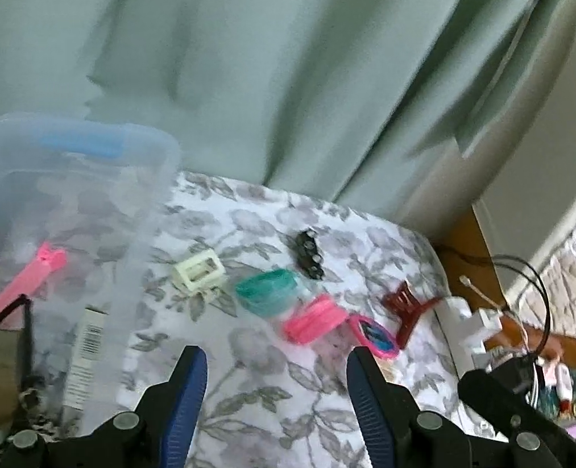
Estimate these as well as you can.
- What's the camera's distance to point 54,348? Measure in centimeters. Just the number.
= 21.0
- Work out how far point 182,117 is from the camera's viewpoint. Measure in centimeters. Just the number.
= 42.2
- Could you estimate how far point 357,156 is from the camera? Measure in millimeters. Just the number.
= 469
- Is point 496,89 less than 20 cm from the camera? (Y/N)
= N
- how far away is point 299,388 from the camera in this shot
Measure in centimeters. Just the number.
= 32.7
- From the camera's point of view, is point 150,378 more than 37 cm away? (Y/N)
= N
